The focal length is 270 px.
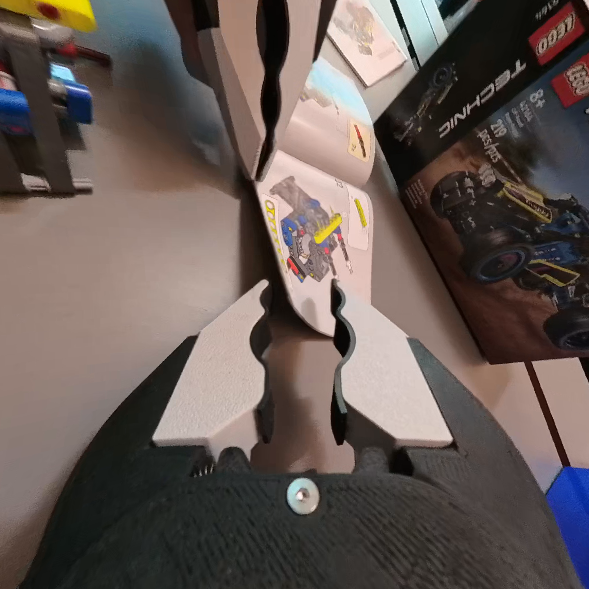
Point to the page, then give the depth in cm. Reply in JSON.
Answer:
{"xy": [329, 198], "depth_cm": 20.2}

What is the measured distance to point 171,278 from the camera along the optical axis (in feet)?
0.455

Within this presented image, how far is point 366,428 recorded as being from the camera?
6.5 cm

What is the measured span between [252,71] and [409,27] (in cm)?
44.8

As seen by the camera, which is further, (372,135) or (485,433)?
(372,135)

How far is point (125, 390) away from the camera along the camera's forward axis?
0.115 m

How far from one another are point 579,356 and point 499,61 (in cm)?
21.8

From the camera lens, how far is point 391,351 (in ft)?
0.280

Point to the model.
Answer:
[29,103]

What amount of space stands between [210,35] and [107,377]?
146mm

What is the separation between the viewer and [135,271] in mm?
132

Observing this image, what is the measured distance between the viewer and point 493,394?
247mm

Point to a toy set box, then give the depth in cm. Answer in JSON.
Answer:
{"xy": [505, 191], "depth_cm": 20.1}

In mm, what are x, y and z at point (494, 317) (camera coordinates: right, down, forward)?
(177, 22, 235)

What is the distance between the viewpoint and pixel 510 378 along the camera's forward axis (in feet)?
0.891

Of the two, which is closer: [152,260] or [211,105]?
[152,260]

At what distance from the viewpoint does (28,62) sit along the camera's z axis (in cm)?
9.3

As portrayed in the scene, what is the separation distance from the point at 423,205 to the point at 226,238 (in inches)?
7.39

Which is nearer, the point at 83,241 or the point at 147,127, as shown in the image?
the point at 83,241

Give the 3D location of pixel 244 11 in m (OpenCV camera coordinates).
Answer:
(-0.020, -0.116, 0.119)
